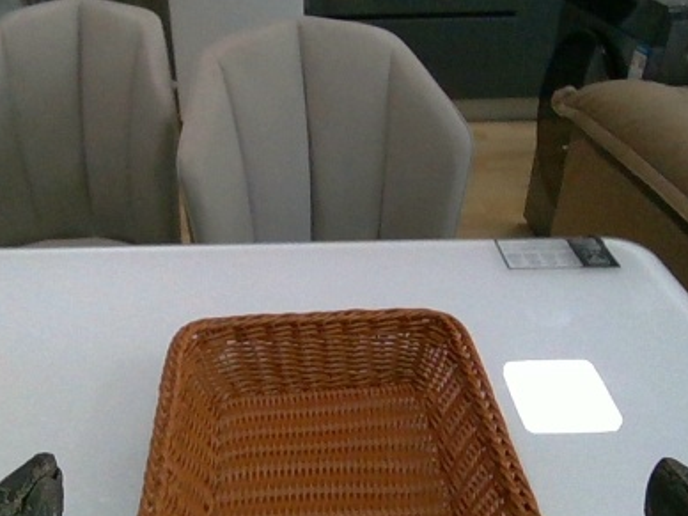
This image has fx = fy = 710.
**Along the viewing direction, how far away is the spot at pixel (529, 405), in cm?**
The distance between the camera and the spot at pixel (529, 405) comes out to 62.5 centimeters.

**Along the viewing direction, how far away is the empty basket near (350, 506), in cm?**
The distance between the camera and the empty basket near (350, 506) comes out to 49.9 centimeters.

**Along the viewing direction, how far away is the spot at pixel (412, 422), in cm?**
The distance between the camera and the spot at pixel (412, 422) comes out to 57.8 centimeters.

**Along the viewing direction, how far away is the spot at pixel (401, 484), in cm?**
The distance between the camera and the spot at pixel (401, 484) comes out to 51.9 centimeters.

**Along the viewing direction, how far away is the spot at pixel (460, 146), in cm?**
The distance between the camera and the spot at pixel (460, 146) comes out to 107.4 centimeters.

**Along the viewing direction, how far away is the spot at pixel (185, 364), in cm?**
The distance between the camera and the spot at pixel (185, 364) comes out to 54.9 centimeters.

**Depth reading at the spot at pixel (234, 87), in cm?**
The camera sees the spot at pixel (234, 87) at a depth of 108.3 centimeters.

**how far away is the spot at pixel (16, 493) from the camera in this shot
Measure in cm.**
The z-distance from the camera to the spot at pixel (16, 493) is 8.1 centimeters.

